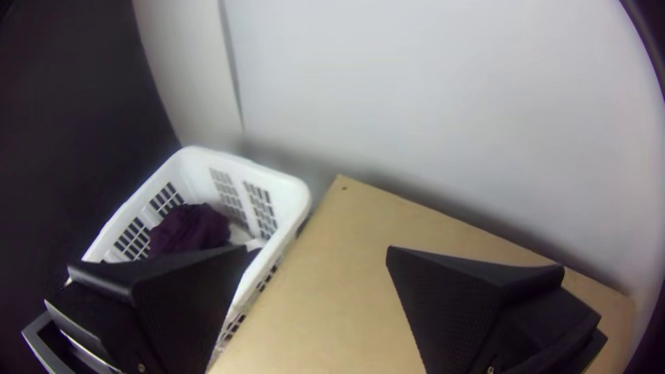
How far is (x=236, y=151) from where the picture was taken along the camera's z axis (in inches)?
33.12

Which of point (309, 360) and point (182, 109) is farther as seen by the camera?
point (182, 109)

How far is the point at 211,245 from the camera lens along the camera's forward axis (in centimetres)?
48.2

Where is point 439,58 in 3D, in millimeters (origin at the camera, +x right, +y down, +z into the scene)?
(207, -223, 315)

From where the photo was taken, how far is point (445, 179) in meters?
0.471

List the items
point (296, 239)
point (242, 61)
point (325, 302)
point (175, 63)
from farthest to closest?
point (175, 63) > point (242, 61) > point (296, 239) > point (325, 302)

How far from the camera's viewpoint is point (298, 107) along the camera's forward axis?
0.553 meters

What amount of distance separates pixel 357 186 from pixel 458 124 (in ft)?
0.755

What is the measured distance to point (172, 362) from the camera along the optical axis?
0.047 m

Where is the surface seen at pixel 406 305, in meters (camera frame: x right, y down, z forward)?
(0.039, 0.049, 0.088)

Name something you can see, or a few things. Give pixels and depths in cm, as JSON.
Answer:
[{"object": "white basket", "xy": [277, 181], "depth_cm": 42.9}]

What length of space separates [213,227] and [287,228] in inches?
9.82

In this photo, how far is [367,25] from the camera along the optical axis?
0.339 m

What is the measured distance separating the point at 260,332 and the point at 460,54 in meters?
0.518

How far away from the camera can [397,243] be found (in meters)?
0.361

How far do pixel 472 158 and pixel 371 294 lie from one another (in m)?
0.327

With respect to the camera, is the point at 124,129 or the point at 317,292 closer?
the point at 317,292

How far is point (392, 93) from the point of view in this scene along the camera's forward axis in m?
0.410
